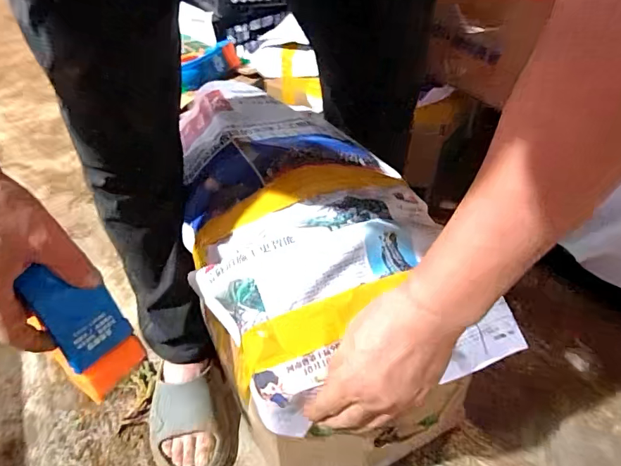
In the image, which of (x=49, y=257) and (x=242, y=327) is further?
(x=242, y=327)

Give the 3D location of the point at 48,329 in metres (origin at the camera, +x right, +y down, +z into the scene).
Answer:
(-0.219, 0.080, 0.358)

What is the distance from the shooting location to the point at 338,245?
435 mm

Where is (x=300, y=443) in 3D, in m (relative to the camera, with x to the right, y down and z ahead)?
(-0.010, 0.216, 0.438)

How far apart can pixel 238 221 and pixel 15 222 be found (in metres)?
0.219

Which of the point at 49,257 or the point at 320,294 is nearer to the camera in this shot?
the point at 49,257

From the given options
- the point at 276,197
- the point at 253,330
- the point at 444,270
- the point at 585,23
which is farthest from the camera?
the point at 276,197

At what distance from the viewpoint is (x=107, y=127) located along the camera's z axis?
456 millimetres

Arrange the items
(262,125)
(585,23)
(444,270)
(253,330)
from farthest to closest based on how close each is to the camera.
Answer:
(262,125) > (253,330) > (444,270) > (585,23)

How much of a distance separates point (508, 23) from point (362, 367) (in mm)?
551

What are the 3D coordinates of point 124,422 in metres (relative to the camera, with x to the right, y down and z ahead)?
(-0.285, 0.290, 0.654)

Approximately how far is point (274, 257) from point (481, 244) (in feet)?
0.664

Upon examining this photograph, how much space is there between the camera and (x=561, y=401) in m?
0.676

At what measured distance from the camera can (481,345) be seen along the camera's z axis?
408 mm

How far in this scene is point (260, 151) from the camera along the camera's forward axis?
21.25 inches

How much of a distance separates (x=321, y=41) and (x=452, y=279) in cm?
42.6

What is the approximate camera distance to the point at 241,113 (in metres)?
0.604

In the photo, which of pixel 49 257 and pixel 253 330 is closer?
pixel 49 257

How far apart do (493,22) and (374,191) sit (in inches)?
13.12

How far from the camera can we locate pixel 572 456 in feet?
2.017

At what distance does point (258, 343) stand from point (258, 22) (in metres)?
1.152

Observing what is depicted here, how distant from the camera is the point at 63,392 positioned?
2.287 ft

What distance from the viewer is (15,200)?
32.1 cm
